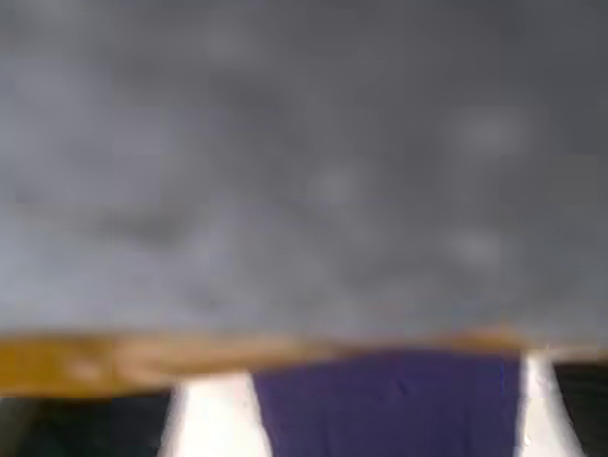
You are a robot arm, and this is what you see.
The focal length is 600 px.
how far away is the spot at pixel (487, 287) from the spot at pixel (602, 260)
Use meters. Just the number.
0.007
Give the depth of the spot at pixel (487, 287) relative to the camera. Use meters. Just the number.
0.037
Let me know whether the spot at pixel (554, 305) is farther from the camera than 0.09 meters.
no
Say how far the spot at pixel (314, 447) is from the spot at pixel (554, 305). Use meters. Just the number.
0.037
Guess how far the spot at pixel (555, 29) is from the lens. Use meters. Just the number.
0.029
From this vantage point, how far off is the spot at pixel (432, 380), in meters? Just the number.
0.062
